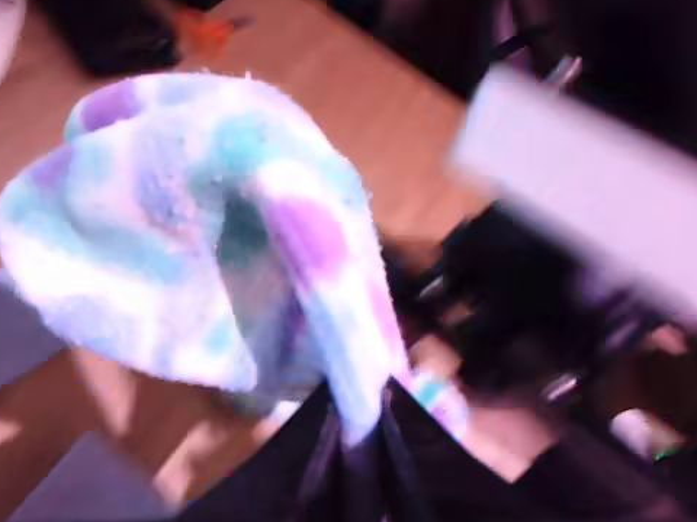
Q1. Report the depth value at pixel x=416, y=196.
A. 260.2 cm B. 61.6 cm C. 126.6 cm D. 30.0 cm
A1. B.

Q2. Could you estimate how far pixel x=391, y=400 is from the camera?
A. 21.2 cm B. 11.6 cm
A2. B.

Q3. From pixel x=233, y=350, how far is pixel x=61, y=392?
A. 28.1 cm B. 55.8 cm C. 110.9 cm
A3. A.

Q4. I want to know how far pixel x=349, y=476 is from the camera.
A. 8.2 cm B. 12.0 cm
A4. B.

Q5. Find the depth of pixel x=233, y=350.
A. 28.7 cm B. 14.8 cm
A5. B.

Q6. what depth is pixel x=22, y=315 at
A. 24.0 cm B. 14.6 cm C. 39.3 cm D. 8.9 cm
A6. C.

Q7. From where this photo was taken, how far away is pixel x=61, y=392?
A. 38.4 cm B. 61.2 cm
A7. A.

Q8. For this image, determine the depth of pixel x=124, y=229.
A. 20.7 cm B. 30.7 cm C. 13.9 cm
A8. C.

